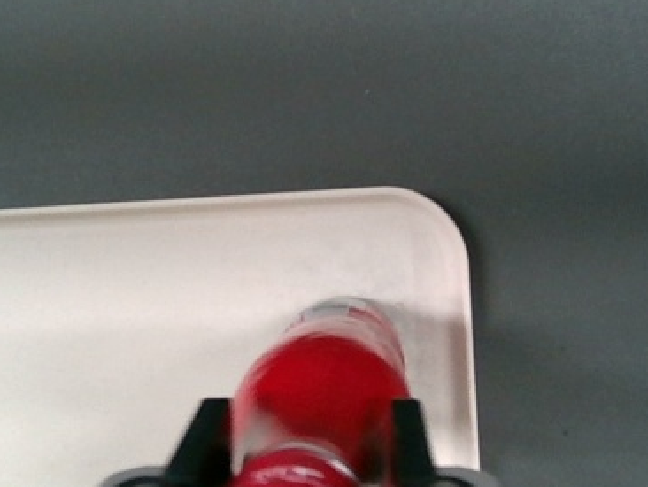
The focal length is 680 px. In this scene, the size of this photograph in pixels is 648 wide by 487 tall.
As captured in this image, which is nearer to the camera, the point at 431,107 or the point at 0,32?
the point at 431,107

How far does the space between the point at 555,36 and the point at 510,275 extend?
0.10 metres

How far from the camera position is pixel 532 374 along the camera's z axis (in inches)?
11.33

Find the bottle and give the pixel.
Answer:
(308, 441)

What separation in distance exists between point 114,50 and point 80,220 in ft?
0.26

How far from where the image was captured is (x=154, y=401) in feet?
1.01

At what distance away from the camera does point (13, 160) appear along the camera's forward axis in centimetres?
31.7

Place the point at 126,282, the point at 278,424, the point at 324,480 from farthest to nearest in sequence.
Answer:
the point at 126,282, the point at 278,424, the point at 324,480

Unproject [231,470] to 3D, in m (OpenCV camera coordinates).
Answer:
(-0.019, 0.048, 0.147)

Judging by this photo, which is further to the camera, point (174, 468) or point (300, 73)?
point (300, 73)

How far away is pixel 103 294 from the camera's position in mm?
311

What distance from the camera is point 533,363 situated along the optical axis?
28.8 cm

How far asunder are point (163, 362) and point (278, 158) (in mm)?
104

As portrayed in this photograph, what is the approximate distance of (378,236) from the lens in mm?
294

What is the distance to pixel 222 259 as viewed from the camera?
11.97 inches

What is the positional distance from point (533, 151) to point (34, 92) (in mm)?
228

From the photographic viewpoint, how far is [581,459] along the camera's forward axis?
0.28 metres

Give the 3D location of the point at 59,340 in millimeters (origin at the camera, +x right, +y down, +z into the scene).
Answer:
(-120, 44, 314)
